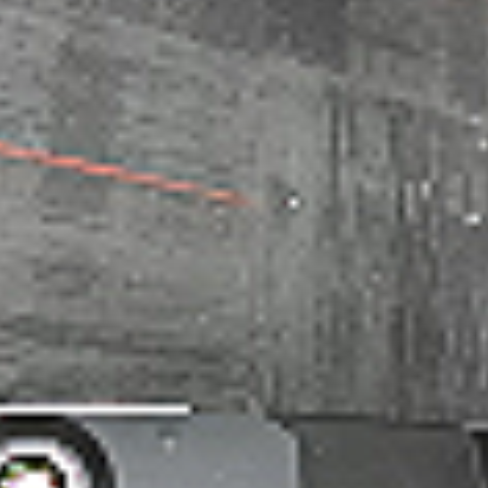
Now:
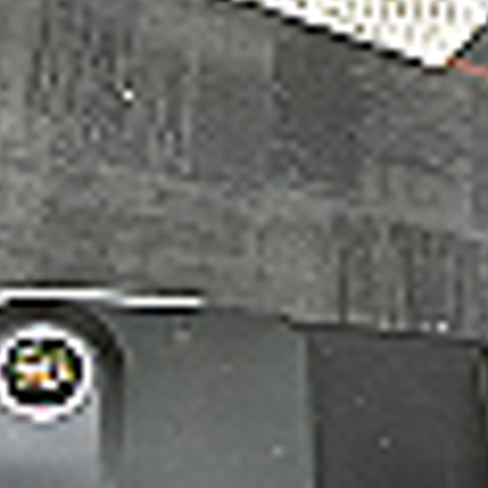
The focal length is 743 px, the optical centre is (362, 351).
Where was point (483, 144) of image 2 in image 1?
[460, 37]
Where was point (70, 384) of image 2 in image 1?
moved
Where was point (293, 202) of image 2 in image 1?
[287, 69]
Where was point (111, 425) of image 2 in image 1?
moved
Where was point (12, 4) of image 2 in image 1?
out of view
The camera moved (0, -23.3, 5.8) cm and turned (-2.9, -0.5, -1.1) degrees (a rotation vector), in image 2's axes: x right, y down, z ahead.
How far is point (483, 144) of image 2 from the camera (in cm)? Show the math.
Same point in image 1: (460, 37)
Lens distortion: small
With the camera's turn undone = (460, 37) rotated by (2.9, 0.5, 1.1) degrees = (475, -7)
Shift in y = -7 - 144 = -151 px
Pixels from centre = -7 - 351 = -358 px
Depth = (focal length * move down - pixels from centre * move ahead) / shift = (743 * (-23.3) - (-358) * 5.8) / (-151) = (-17311.9 - (-2076.4)) / (-151) = -15235.5 / (-151) = 100.9 cm
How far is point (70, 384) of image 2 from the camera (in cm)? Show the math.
Same point in image 1: it moved, so can't triangulate
Depth by eye ~ 45.3 cm
